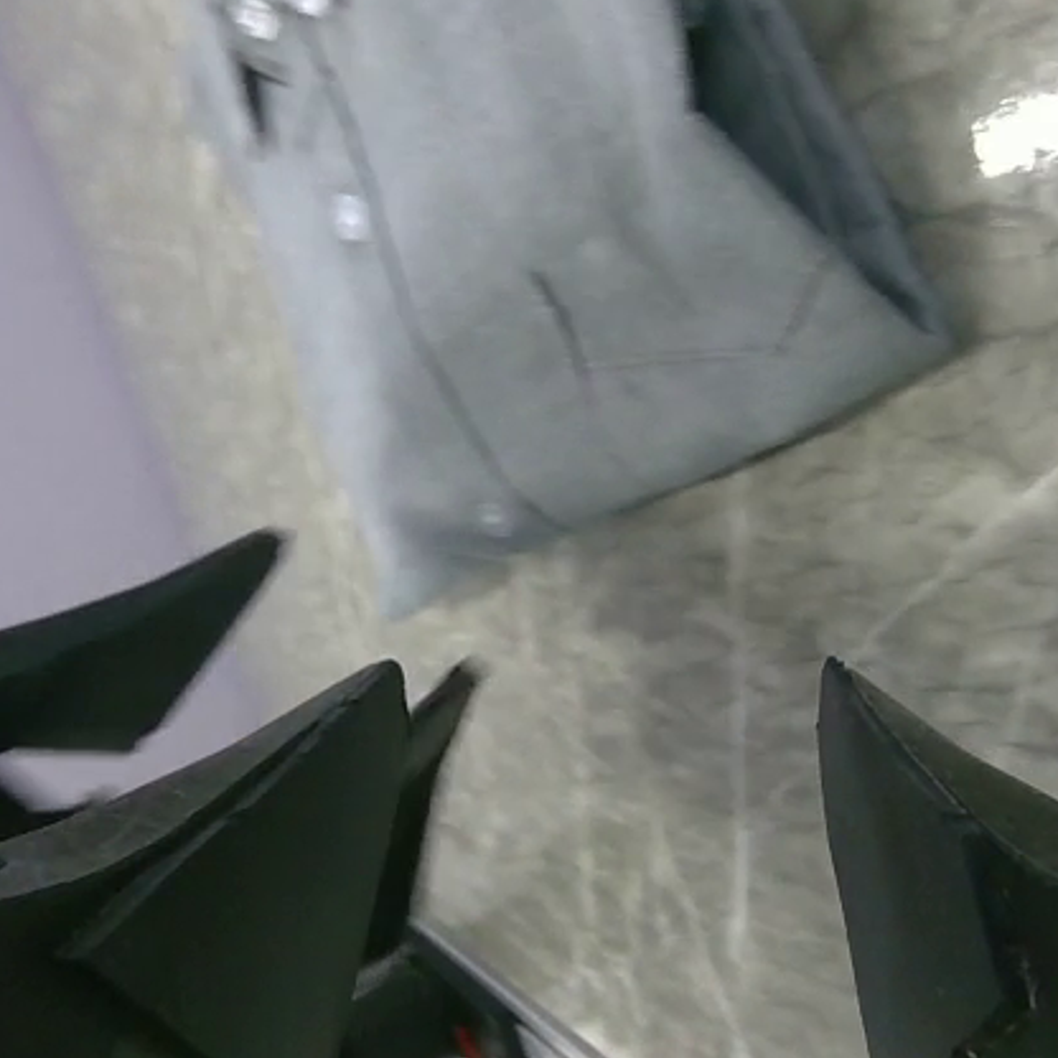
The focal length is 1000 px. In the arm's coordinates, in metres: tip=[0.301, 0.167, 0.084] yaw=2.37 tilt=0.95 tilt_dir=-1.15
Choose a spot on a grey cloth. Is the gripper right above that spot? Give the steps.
Grey cloth: at (632, 270)
Where the gripper would land: (928, 536)
Error right in the picture: about -0.062 m
Error up in the picture: about 0.039 m
Picture right, in the arm's axes = (cos(yaw), sin(yaw)) = (cos(2.37), sin(2.37)) = (-0.717, 0.697)
Picture up, in the arm's axes = (-sin(yaw), cos(yaw)) = (-0.697, -0.717)
Move = error right * picture right + error up * picture up = -0.062 * (-0.717, 0.697) + 0.039 * (-0.697, -0.717) = (0.017, -0.071) m
New position = tip + move = (0.301, 0.167) + (0.017, -0.071) = (0.318, 0.096) m
Length of the move = sqrt(0.017^2 + (-0.071)^2) = 0.073 m
Lined up (within 0.02 m)? 0.073 >= 0.02, so no
